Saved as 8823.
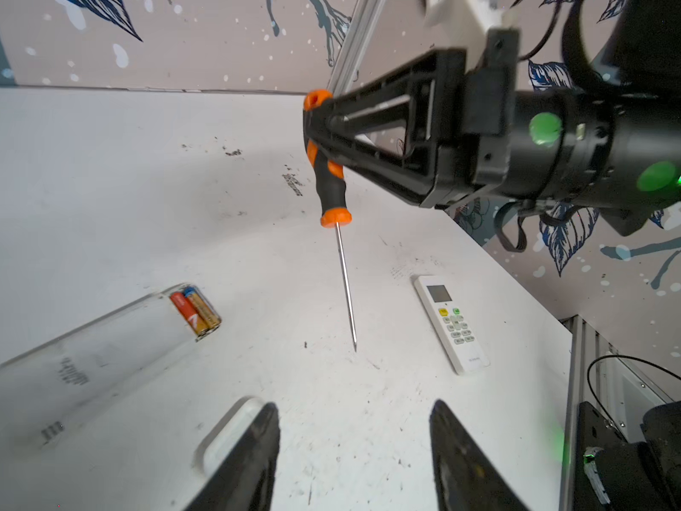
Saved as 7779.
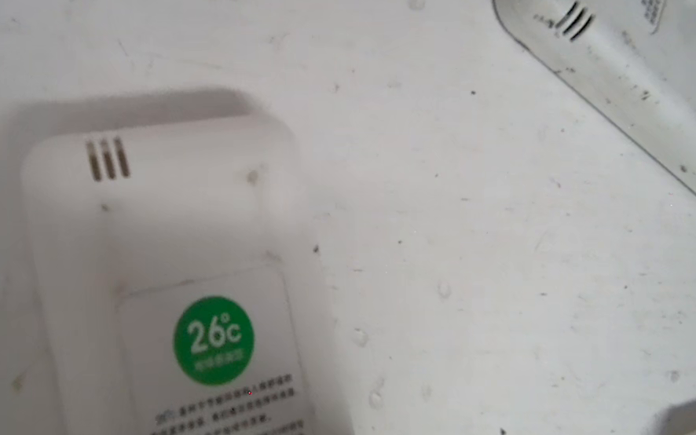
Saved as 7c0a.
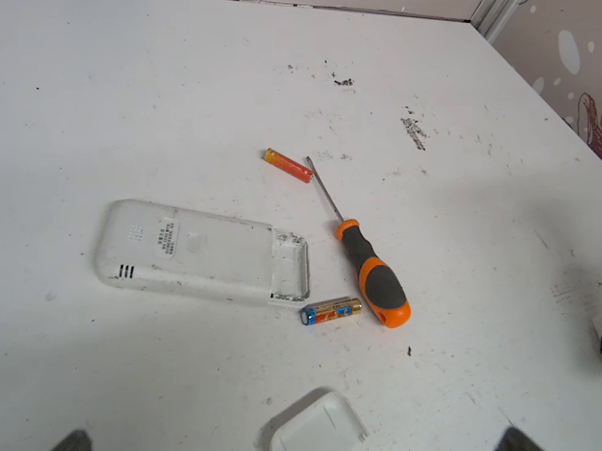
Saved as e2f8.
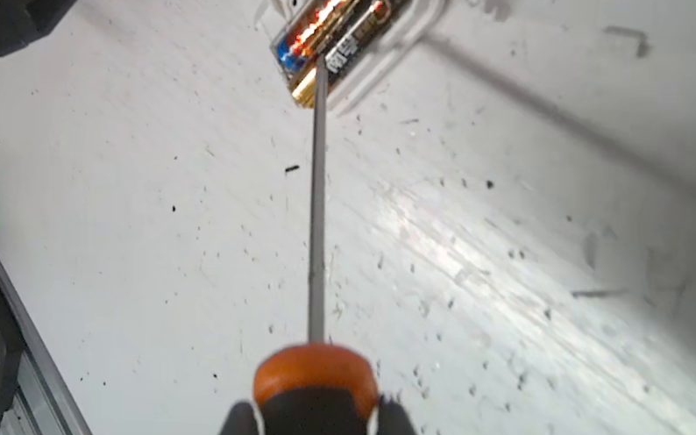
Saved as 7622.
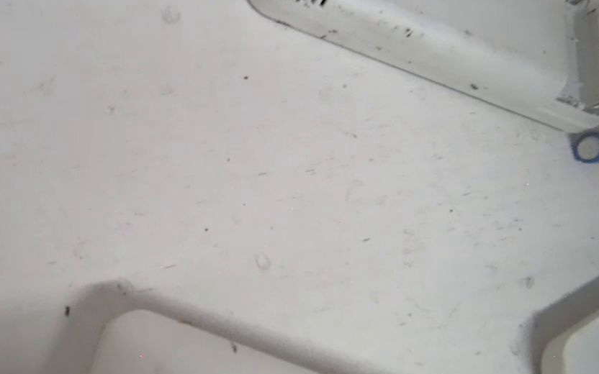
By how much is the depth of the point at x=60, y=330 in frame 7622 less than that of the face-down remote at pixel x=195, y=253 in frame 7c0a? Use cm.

16.1

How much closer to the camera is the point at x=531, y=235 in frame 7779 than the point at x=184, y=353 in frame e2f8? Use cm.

8.5

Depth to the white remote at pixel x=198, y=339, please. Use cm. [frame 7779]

9.1

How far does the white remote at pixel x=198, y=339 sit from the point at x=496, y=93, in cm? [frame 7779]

10.5

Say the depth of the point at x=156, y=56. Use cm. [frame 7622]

13.0

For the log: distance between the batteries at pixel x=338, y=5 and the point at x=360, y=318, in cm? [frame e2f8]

8.3

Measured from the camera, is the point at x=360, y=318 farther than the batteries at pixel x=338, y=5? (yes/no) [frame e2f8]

Yes.

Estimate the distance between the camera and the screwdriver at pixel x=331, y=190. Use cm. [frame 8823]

17.6

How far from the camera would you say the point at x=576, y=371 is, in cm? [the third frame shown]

32.9

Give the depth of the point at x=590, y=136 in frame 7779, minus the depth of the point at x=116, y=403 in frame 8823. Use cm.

-3.7

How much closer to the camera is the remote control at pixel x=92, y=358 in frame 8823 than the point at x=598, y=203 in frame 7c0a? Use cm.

27.7

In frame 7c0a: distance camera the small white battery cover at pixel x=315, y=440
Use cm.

23.3

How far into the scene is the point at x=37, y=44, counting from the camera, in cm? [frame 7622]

11.2

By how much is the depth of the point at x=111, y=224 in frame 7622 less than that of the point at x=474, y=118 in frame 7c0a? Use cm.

39.4

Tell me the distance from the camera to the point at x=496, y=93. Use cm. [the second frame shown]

15.5

